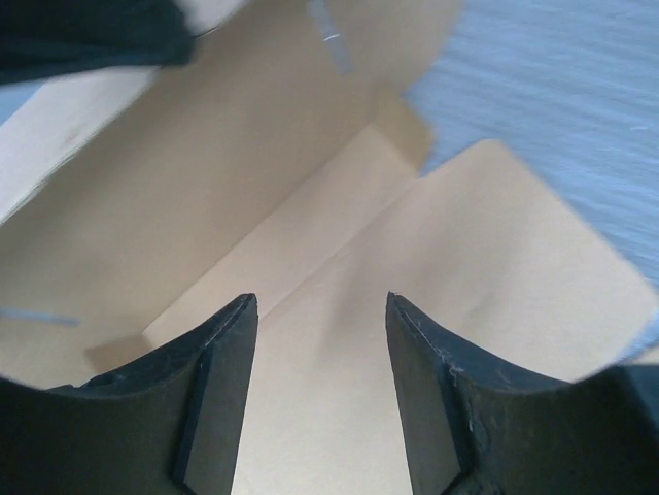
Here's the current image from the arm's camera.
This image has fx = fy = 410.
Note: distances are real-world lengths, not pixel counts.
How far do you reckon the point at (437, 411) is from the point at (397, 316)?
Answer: 0.043 meters
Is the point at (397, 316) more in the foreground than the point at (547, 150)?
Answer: yes
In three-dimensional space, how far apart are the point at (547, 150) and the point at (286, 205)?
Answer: 0.196 meters
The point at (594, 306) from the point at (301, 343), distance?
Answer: 0.206 meters
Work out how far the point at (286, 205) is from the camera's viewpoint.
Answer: 0.325 meters
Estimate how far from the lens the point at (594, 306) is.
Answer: 0.269 meters
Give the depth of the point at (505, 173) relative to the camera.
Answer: 0.290 meters
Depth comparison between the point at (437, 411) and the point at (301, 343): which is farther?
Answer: the point at (301, 343)
